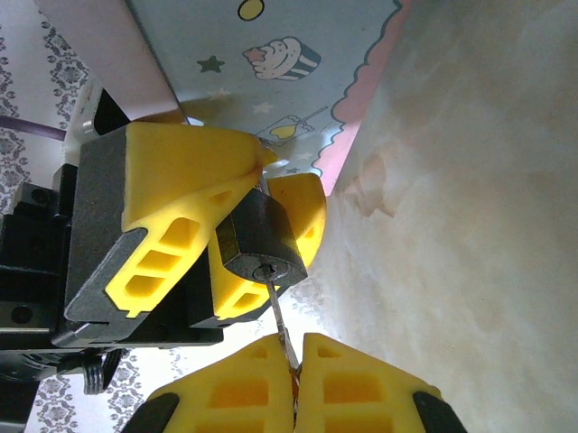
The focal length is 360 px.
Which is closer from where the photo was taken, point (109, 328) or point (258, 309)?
point (109, 328)

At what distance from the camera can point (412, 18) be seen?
0.106 metres

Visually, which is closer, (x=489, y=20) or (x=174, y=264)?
(x=489, y=20)

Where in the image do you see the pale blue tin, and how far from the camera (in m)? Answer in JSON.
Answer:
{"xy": [272, 81], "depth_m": 0.098}

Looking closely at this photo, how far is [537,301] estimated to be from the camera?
0.073 metres

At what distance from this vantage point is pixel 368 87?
111 millimetres

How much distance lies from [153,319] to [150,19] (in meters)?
0.106

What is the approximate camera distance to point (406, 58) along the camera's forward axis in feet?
0.371

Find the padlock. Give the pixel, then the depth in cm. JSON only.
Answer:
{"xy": [260, 238], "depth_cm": 9.9}

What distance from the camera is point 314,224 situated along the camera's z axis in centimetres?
11.9

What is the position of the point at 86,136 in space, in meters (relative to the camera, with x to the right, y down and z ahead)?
(-0.088, -0.036, 0.153)

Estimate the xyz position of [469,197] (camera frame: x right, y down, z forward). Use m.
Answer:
(0.046, -0.006, 0.091)

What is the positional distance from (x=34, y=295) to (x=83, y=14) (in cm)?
9.1

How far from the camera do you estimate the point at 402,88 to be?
0.118m

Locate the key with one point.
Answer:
(278, 311)

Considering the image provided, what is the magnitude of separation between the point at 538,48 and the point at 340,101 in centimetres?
5.7

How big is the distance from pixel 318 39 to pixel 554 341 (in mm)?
84

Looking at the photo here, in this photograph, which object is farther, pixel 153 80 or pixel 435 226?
pixel 435 226

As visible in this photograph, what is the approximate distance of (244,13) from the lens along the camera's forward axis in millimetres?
75

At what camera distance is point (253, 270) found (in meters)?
0.102
